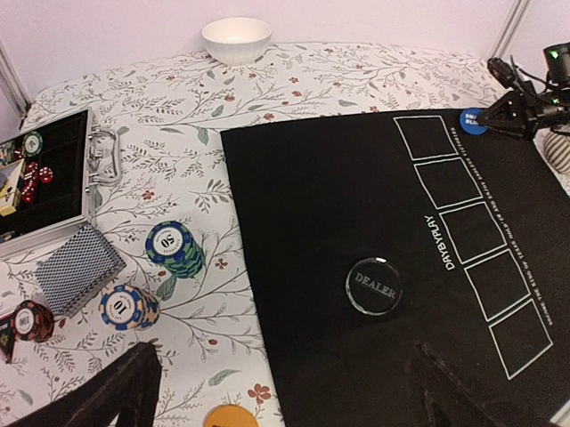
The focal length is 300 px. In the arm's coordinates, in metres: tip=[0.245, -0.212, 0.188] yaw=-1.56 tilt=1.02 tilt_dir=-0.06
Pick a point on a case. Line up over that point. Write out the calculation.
Case: at (80, 150)
Where the gripper would land: (262, 376)
Offset right in the picture ≈ -0.242 m
Offset up in the picture ≈ 0.231 m
Picture right, in the arm's axes = (cos(yaw), sin(yaw)) = (cos(-1.56), sin(-1.56)) = (0.011, -1.000)
Picture up, in the arm's axes = (-sin(yaw), cos(yaw)) = (1.000, 0.011)
Move = offset right × picture right + offset up × picture up = -0.242 × (0.011, -1.000) + 0.231 × (1.000, 0.011) = (0.228, 0.245) m
New position = tip + move = (0.245, -0.212) + (0.228, 0.245) = (0.473, 0.033) m
Length of the move = √(0.228² + 0.245²) = 0.335 m
Lined up to begin with (within 0.02 m)? 0.335 ≥ 0.02, so no
